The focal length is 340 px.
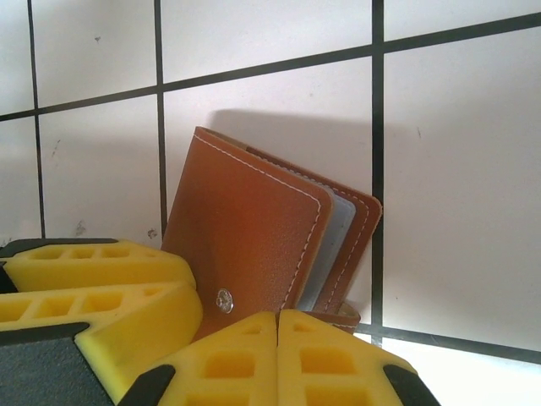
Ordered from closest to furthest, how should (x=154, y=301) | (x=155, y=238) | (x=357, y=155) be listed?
(x=154, y=301) < (x=357, y=155) < (x=155, y=238)

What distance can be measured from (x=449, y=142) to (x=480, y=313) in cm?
5.6

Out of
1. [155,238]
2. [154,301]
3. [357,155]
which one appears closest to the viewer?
[154,301]

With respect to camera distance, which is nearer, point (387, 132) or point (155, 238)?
point (387, 132)

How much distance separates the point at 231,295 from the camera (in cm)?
11.7

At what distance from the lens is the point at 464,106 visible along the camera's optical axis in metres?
0.105

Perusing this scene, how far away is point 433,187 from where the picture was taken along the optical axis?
0.110m

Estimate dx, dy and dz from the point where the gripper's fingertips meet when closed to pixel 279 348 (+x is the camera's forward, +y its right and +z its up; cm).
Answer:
(-2.4, 0.0, 0.5)

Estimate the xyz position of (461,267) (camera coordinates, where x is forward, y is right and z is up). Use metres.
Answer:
(0.108, 0.062, -0.020)

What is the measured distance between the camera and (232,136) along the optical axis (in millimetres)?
142

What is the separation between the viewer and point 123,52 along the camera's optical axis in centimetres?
16.6

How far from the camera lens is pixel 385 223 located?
118 millimetres

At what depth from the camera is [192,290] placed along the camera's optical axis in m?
0.114

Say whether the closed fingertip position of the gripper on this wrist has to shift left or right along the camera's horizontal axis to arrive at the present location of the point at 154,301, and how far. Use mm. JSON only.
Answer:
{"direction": "left", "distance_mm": 36}

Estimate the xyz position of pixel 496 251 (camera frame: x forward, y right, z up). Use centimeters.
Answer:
(10.3, 7.1, -1.4)

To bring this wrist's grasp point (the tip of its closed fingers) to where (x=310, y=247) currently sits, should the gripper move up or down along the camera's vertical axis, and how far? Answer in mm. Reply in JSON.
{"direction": "up", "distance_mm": 23}

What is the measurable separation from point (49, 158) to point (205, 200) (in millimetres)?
132

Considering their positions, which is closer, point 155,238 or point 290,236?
point 290,236

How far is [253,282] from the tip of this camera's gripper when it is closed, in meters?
0.021

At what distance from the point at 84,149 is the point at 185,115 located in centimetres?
7.2

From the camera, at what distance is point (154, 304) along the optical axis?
98mm

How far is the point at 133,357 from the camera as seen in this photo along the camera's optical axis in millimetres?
90

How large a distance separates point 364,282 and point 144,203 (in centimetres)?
11.2

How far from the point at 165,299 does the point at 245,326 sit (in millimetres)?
34

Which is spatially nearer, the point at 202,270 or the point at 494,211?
the point at 494,211

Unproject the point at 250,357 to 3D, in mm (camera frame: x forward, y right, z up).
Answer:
(69, -4, -31)

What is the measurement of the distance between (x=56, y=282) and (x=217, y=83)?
99 millimetres
